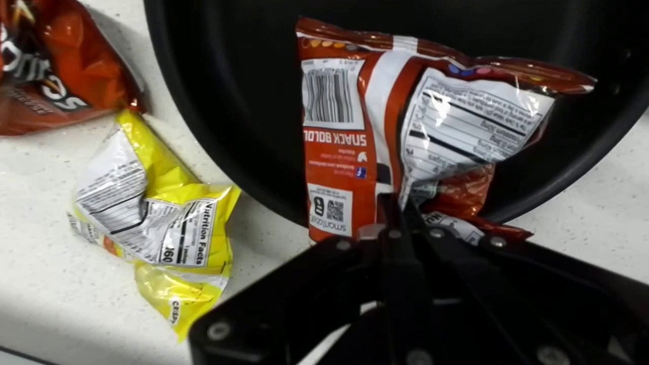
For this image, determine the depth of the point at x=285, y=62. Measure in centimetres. About 24.8cm
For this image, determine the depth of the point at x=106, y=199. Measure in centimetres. About 24.7cm
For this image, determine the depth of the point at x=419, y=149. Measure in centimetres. About 14.4cm
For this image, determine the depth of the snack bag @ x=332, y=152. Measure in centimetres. About 16.6cm
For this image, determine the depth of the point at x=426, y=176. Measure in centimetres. About 14.8cm
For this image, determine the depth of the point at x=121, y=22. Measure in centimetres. About 24.2cm
